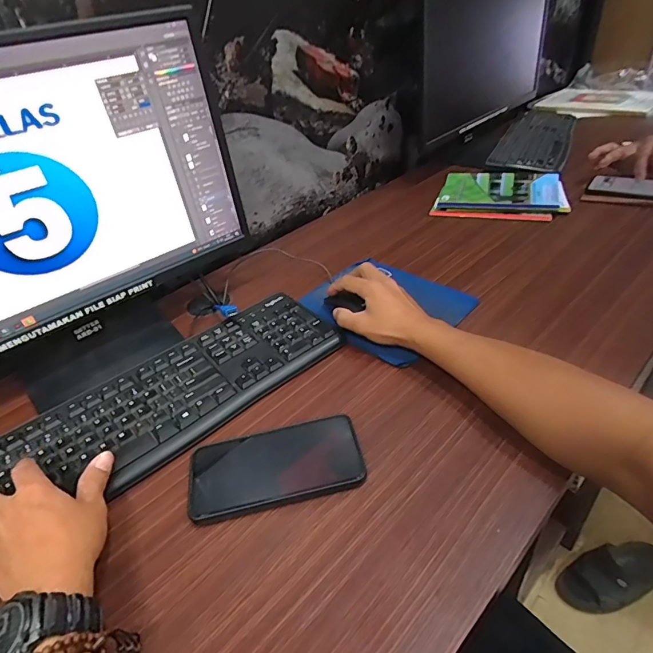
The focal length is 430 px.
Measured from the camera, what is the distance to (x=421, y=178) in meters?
1.05

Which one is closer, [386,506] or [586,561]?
[386,506]

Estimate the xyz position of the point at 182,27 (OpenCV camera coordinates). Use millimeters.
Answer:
(-162, -335, 485)

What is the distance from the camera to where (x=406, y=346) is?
19.94 inches

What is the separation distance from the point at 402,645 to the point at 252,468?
0.619ft

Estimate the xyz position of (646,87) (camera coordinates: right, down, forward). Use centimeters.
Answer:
(111.6, -83.5, 151.0)

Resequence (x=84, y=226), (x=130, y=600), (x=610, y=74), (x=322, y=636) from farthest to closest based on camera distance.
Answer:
(x=610, y=74) → (x=84, y=226) → (x=130, y=600) → (x=322, y=636)

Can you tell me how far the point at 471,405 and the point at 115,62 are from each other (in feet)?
1.71

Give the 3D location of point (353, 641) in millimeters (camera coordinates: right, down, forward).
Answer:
(19, 220, 302)

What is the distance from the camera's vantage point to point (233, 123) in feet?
2.30

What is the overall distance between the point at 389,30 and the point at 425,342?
0.79m

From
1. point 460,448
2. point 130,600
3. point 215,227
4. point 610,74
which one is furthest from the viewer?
point 610,74

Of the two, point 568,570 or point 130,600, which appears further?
point 568,570

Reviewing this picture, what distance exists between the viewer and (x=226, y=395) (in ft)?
1.58

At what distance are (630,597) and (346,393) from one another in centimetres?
92.1

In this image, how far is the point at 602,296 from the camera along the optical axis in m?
0.58

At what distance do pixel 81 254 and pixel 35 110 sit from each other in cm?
15.2

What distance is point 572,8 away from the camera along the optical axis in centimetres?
139.8

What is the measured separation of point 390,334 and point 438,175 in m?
0.56

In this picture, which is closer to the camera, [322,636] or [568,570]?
[322,636]

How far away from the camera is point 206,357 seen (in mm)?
534

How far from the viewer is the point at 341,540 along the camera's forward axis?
35.7 centimetres

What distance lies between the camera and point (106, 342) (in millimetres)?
594
